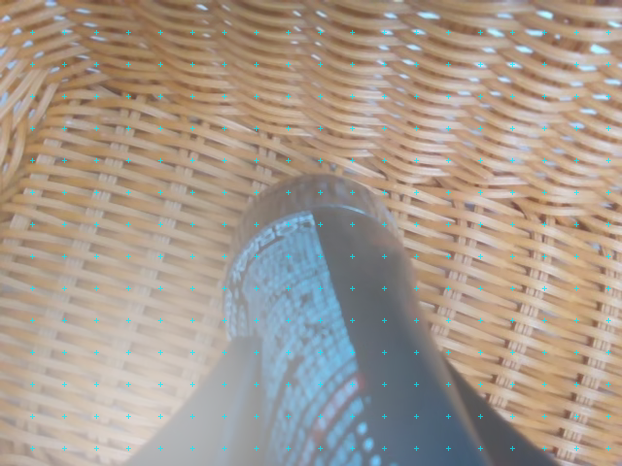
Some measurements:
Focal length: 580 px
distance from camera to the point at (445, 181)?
185 millimetres
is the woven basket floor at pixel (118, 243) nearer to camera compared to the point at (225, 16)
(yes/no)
No
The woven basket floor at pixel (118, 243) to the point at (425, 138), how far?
101 millimetres
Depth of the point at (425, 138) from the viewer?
174 millimetres
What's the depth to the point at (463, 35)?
140 millimetres
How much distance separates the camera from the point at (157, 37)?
170 millimetres
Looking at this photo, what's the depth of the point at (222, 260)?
184 millimetres
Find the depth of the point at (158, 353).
180 millimetres
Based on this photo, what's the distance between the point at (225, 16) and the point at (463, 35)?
60 millimetres
